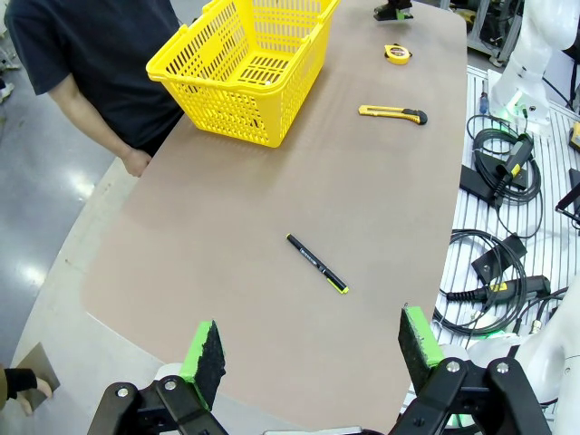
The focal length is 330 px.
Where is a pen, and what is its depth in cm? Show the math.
Location: (343, 289)
Endpoints: (288, 234), (346, 292)
Size in pixels = √((346 - 288)² + (292 - 234)²) = 82 px
True size ≈ 13.2 cm
Distance from the camera = focal length × true size / size in pixels = 330 × 13.2 / 82 = 53.1 cm
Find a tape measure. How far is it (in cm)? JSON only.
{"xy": [397, 54], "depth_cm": 70.5}
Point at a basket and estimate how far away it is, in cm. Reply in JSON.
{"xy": [240, 70], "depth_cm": 72.3}
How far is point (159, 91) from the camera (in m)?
0.752
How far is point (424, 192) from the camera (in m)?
0.558
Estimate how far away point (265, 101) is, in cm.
46.5
